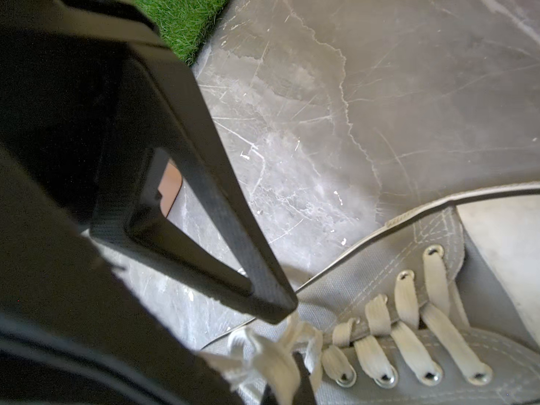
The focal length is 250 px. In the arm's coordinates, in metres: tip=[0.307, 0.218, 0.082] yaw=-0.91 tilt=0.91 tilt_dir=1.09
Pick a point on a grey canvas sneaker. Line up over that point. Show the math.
Grey canvas sneaker: at (466, 316)
Spot straight below the gripper: (307, 357)
Offset right in the image ≈ 0.065 m
Offset up in the image ≈ 0.017 m
Image right, in the arm's axes = (cos(yaw), sin(yaw)) = (cos(-0.91), sin(-0.91)) = (0.614, -0.790)
Image up, in the arm's axes = (-sin(yaw), cos(yaw)) = (0.790, 0.614)
Move = offset right × image right + offset up × image up = 0.065 × (0.614, -0.790) + 0.017 × (0.790, 0.614) = (0.053, -0.041) m
Goal = tip + move = (0.307, 0.218) + (0.053, -0.041) = (0.360, 0.177) m
Distance to move = √(0.053² + (-0.041)²) = 0.067 m
Already lined up (within 0.02 m)? 0.067 ≥ 0.02, so no
